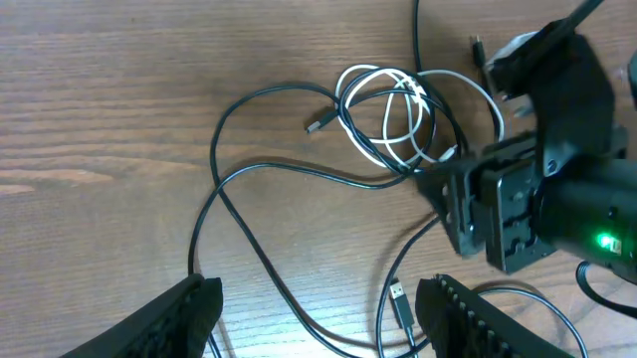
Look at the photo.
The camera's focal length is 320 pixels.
**What is the vertical displacement of the USB plug at column 403, row 300 from the gripper axis in the gripper's frame, in cm? Return JSON. Use signs: + is down.**
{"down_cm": 16}

**How far does the camera sit from the USB plug at column 403, row 300, in cm? Return JSON.**
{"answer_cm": 29}

**To grab the USB plug at column 403, row 300, do I steer left or right? Return JSON.**
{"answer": "right"}

